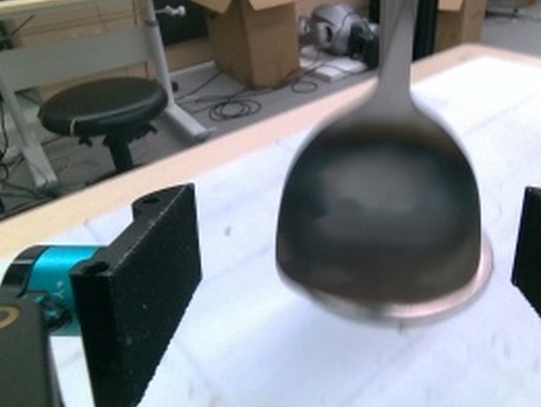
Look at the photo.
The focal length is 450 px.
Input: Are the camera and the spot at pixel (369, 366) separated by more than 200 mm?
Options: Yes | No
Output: Yes
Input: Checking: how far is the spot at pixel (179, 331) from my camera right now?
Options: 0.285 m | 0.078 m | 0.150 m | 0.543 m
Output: 0.285 m
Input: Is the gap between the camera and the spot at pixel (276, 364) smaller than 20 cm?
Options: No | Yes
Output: No
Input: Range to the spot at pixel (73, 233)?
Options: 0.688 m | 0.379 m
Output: 0.379 m
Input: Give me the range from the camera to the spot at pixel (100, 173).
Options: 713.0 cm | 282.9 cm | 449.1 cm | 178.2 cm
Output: 178.2 cm
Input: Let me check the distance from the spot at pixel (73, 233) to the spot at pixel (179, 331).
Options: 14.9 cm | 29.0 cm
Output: 14.9 cm
